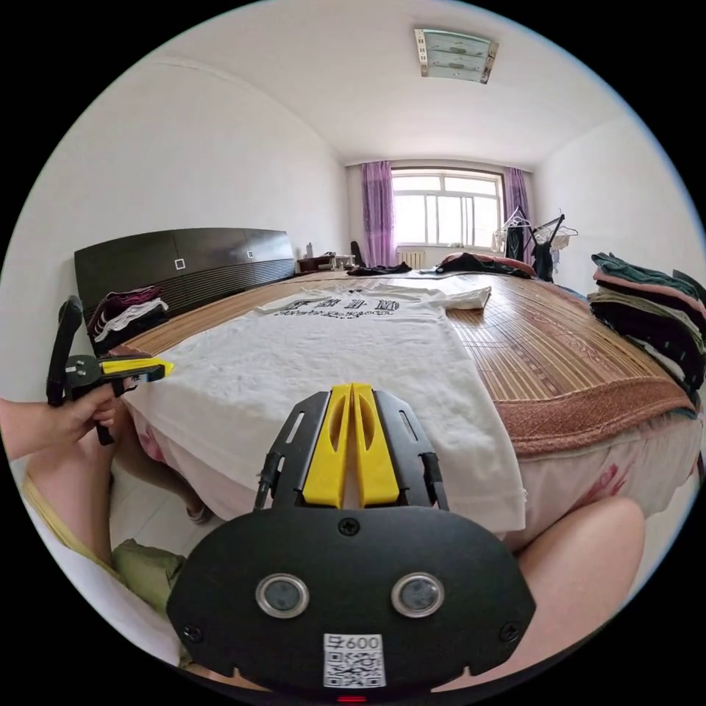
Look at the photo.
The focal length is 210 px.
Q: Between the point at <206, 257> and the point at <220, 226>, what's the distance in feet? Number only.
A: 1.4
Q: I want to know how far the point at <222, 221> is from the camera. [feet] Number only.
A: 5.1
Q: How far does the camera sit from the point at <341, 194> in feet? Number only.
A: 12.9
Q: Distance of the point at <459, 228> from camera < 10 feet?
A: nope
